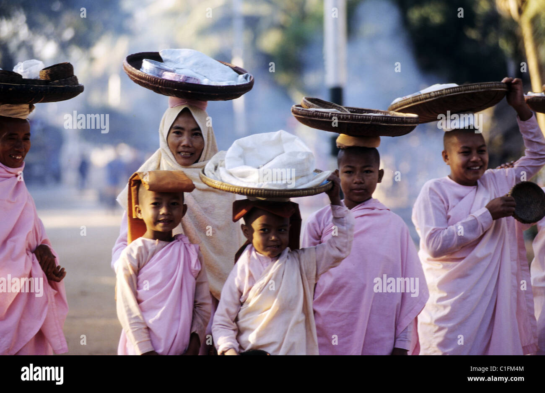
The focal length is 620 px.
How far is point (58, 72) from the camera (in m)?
4.512
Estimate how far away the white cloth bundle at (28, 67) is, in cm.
459.4
